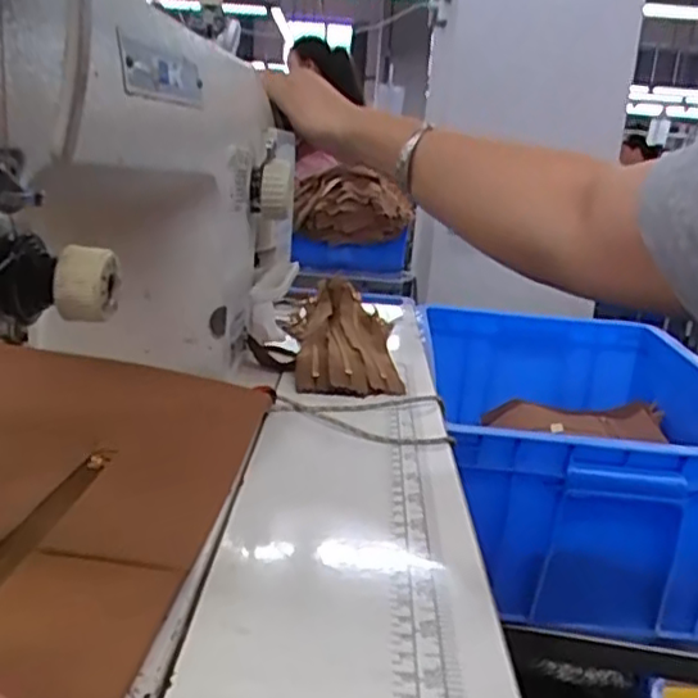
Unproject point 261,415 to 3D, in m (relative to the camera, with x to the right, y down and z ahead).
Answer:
(-0.053, 0.040, 0.445)

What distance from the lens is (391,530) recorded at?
0.332 metres

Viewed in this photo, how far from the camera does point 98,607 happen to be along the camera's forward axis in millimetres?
260

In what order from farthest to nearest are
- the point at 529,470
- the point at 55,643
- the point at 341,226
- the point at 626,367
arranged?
1. the point at 341,226
2. the point at 626,367
3. the point at 529,470
4. the point at 55,643

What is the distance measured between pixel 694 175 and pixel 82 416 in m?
0.339

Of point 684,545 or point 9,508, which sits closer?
point 9,508

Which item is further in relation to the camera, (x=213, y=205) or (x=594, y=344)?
(x=594, y=344)

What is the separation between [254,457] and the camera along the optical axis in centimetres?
39.4

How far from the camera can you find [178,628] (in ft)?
0.840

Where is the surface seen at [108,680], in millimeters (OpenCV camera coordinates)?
(-74, 102, 228)

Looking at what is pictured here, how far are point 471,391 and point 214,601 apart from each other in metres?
0.856

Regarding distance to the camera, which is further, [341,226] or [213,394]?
[341,226]

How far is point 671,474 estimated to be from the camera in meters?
0.638

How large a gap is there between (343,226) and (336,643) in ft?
7.233

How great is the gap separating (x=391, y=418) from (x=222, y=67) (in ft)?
0.786

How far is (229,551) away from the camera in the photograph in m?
0.303

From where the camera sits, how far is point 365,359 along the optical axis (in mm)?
533

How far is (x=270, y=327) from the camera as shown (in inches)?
21.97

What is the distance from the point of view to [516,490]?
0.653 metres

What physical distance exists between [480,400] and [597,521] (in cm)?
44.8

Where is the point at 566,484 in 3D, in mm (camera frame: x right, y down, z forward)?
(189, 118, 644)

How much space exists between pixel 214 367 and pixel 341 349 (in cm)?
11.3

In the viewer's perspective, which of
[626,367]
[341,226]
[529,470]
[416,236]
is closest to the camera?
[529,470]
